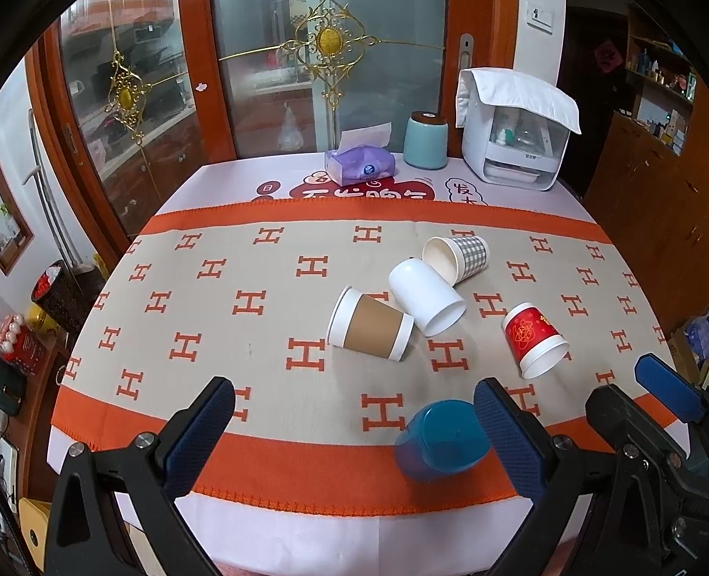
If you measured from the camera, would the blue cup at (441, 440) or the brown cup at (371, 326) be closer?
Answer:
the blue cup
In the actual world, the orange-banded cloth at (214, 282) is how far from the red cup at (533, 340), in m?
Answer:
around 0.456 metres
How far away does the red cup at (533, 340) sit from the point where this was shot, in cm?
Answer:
around 27.9 centimetres
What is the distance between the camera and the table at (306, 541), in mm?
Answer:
around 192 millimetres
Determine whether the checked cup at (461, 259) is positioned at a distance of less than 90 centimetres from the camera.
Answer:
yep
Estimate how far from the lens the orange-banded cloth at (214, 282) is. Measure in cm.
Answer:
around 41.5 centimetres
